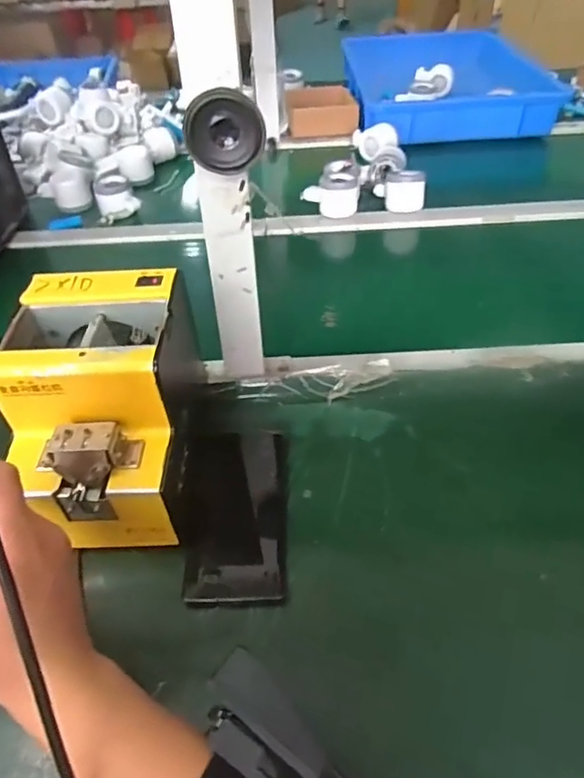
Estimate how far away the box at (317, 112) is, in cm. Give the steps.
Endpoints: (286, 112), (359, 112)
Physical size ≈ 15.1 cm
Apparent size = 359 − 286 = 73 px
Focal length ≈ 540 px
Distance = focal length × physical size / apparent size = 540 × 15.1 / 73 = 111.7 cm
